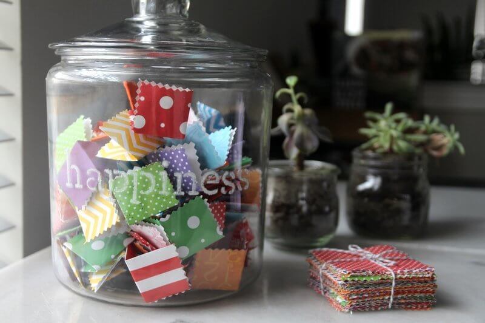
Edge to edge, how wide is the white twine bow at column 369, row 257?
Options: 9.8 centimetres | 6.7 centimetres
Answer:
6.7 centimetres
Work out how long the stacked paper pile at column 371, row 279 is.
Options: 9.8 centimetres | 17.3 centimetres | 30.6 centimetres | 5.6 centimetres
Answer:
9.8 centimetres
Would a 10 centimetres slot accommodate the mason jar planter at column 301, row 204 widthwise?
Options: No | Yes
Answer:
Yes
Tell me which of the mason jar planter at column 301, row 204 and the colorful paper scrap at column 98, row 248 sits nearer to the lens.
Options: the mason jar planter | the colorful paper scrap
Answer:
the colorful paper scrap
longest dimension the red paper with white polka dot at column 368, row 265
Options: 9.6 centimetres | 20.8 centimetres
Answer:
9.6 centimetres
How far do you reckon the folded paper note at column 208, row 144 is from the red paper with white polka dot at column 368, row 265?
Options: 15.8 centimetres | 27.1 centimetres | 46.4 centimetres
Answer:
15.8 centimetres
